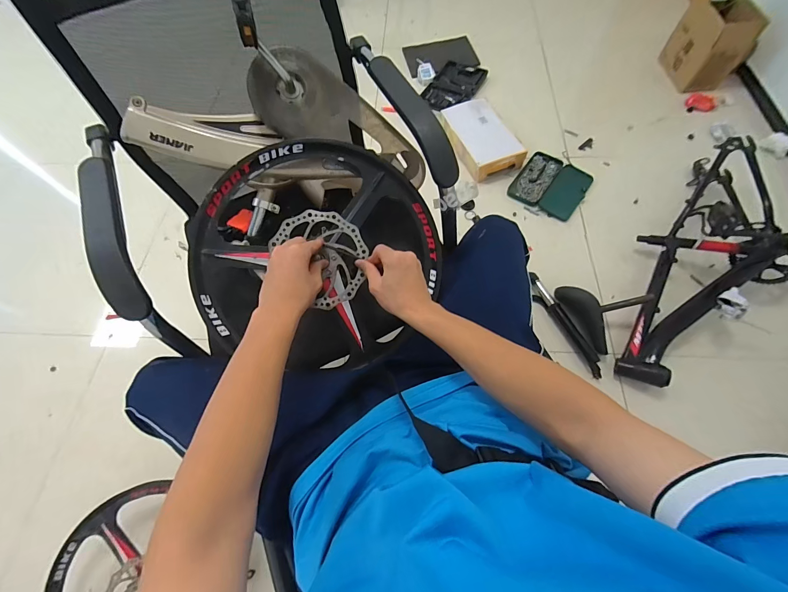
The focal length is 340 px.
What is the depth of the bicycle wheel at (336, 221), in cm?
55.9
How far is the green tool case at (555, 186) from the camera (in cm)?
126.6
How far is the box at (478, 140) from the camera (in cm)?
133.7
